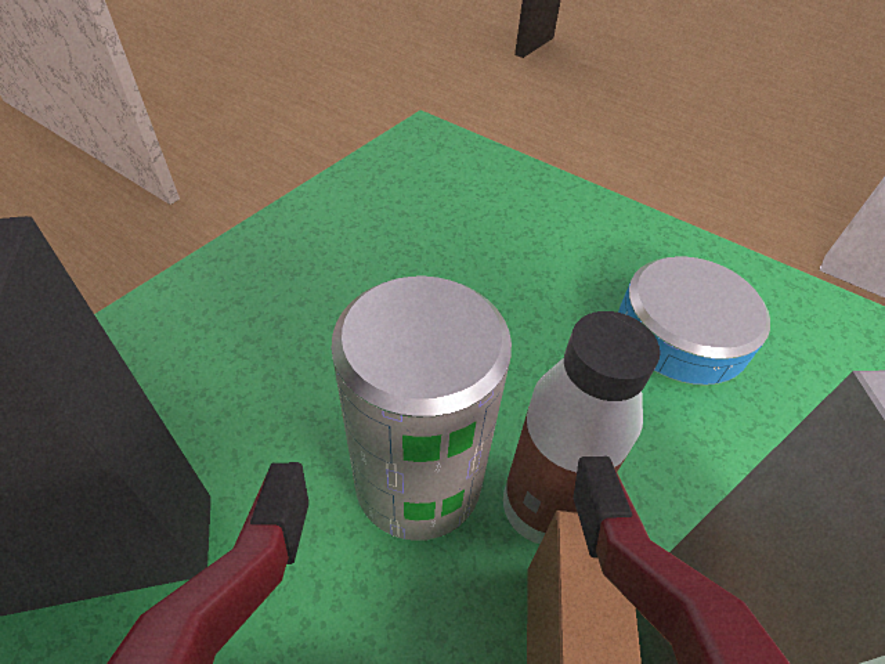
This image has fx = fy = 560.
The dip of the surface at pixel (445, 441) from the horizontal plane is 90 deg.
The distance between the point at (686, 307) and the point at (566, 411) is 6.9 in.
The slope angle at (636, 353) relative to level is 0 deg.
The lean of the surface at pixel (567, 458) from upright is 0 deg.
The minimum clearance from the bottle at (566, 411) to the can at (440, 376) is 0.5 in.
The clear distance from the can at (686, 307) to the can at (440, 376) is 4.9 in.
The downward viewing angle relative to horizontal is 50 deg.
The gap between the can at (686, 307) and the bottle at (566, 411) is 3.6 in.
